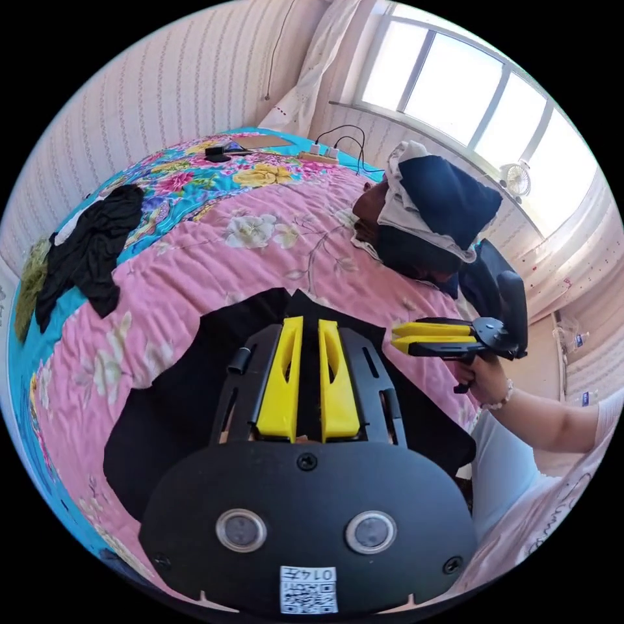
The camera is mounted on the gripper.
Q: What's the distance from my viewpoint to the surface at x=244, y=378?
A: Looks like 7.8cm.
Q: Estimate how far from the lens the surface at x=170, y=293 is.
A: That's 25.8cm.
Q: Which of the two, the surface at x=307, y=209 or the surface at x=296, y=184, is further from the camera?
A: The farther one is the surface at x=296, y=184.
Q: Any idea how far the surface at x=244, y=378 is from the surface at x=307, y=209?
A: About 45.9cm.
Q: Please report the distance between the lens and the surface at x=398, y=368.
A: The surface at x=398, y=368 sits about 27.8cm away.
